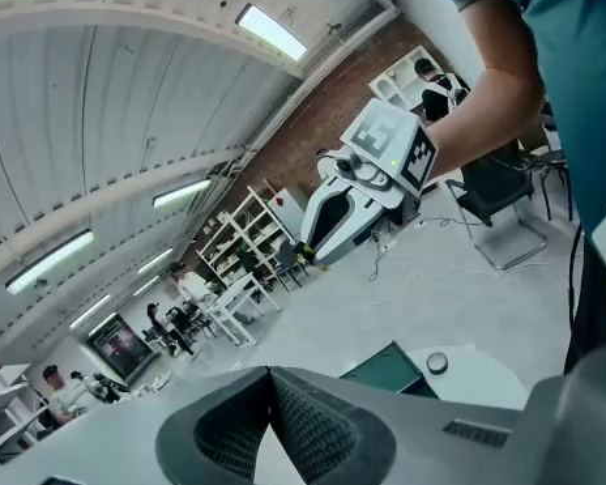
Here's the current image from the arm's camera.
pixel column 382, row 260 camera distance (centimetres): 366
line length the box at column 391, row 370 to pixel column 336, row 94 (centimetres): 582
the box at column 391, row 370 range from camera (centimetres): 60
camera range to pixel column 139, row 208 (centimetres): 400
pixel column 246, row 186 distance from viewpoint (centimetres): 660
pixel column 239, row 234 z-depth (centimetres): 649
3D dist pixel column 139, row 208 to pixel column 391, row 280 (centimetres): 580
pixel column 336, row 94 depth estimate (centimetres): 458
